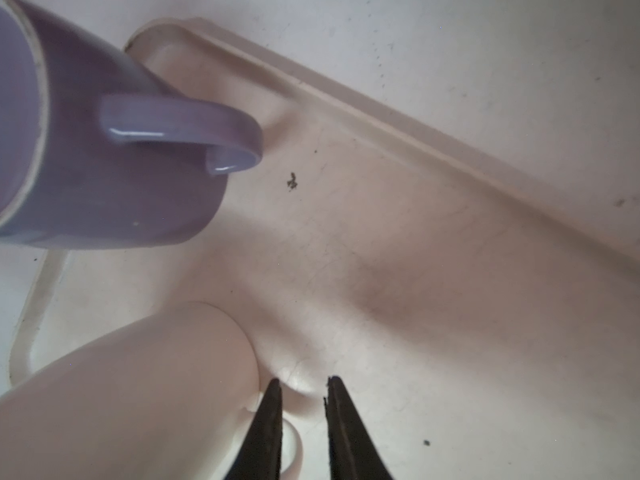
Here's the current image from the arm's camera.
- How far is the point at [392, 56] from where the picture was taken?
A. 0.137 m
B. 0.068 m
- A
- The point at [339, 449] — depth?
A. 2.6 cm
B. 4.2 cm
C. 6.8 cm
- C
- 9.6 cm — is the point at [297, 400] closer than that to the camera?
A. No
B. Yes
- A
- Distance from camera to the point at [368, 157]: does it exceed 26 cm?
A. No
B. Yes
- A
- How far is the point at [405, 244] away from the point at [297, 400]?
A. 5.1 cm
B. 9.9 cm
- B
